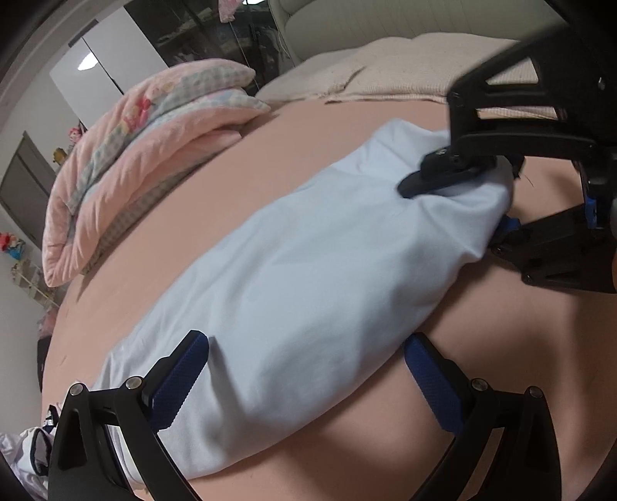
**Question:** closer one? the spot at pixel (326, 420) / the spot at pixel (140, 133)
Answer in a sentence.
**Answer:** The closer one is the spot at pixel (326, 420).

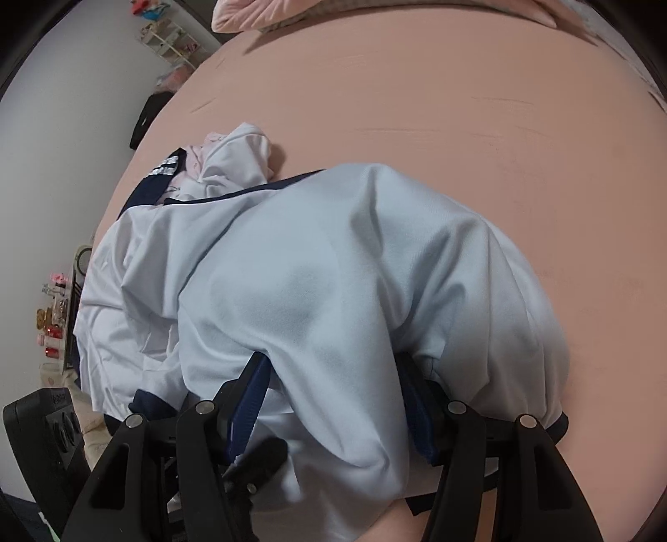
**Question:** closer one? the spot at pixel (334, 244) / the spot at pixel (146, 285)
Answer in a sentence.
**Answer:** The closer one is the spot at pixel (334, 244).

